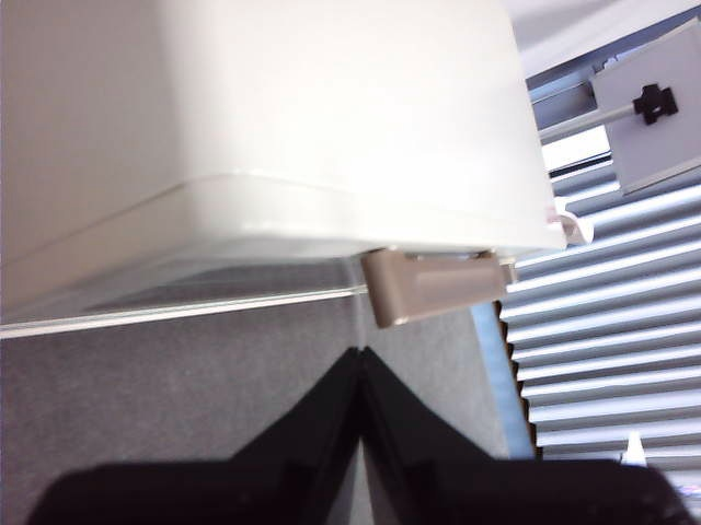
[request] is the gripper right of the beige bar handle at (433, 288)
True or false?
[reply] false
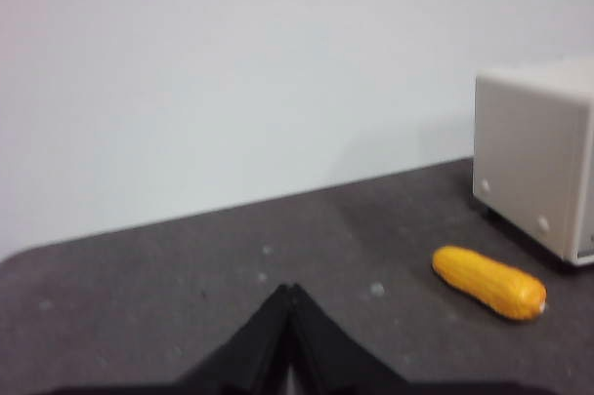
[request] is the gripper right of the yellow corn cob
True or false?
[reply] false
